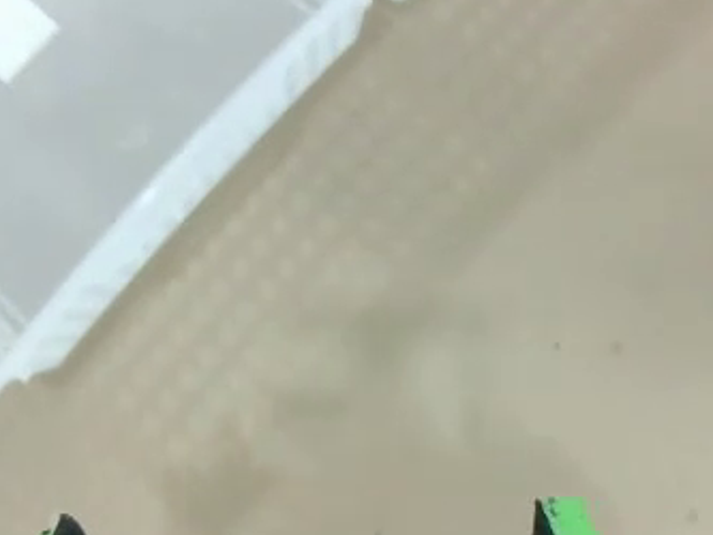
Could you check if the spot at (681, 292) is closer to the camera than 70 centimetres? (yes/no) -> Yes
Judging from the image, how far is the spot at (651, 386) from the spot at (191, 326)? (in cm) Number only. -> 19.3
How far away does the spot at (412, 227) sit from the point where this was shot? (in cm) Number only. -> 31.7
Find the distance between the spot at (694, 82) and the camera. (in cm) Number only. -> 32.5
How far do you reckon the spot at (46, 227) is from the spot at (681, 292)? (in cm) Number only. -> 27.3
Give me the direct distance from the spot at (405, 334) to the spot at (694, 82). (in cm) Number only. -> 17.5
